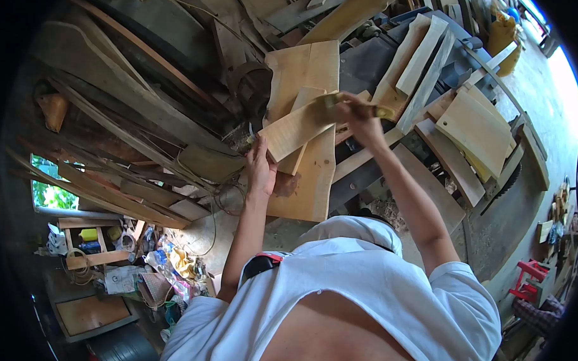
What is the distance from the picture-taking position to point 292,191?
52.0 cm

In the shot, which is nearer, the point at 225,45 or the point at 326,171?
the point at 326,171

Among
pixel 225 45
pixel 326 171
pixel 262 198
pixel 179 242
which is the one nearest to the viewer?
pixel 262 198

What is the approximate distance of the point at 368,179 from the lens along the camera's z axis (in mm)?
503

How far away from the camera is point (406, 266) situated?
164 mm

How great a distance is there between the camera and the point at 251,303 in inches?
7.04

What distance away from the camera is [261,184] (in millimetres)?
382

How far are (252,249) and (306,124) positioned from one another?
11.95 inches

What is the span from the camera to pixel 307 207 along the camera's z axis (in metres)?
0.496

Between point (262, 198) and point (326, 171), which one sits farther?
point (326, 171)

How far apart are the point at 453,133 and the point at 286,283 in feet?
1.693

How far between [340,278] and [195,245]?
5.905ft

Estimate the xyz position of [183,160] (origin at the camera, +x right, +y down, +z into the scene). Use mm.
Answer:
(-701, -137, 1158)

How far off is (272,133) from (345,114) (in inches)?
6.38

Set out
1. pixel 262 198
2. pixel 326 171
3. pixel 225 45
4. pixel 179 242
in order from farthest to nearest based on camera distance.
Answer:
pixel 179 242 → pixel 225 45 → pixel 326 171 → pixel 262 198

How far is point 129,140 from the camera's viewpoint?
2.972ft

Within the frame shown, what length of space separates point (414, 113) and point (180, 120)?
112.5 centimetres

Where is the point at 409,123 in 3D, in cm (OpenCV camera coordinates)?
(33.4, -16.0, 45.2)

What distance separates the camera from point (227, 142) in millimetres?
1545

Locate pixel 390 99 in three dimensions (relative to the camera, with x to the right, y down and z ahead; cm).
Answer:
(29.1, -23.8, 47.3)

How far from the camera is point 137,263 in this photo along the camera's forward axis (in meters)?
1.694

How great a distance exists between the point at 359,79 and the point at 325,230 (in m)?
0.461
